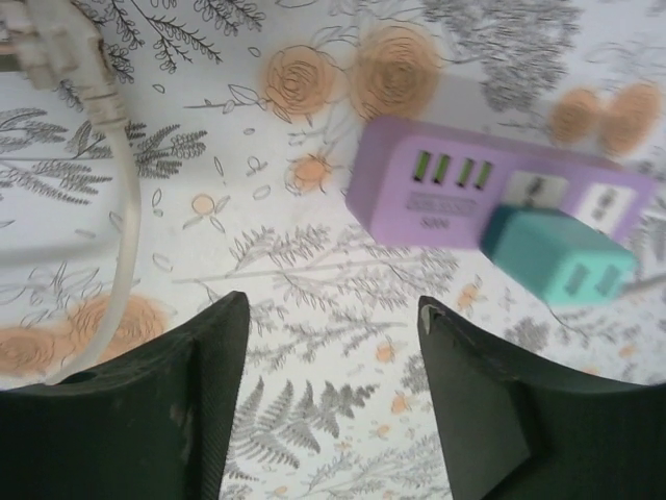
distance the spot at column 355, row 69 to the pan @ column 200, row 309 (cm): Can't see any pan
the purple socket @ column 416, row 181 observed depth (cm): 16.7
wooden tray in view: No
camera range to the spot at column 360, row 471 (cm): 32.3
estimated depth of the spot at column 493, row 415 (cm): 7.6
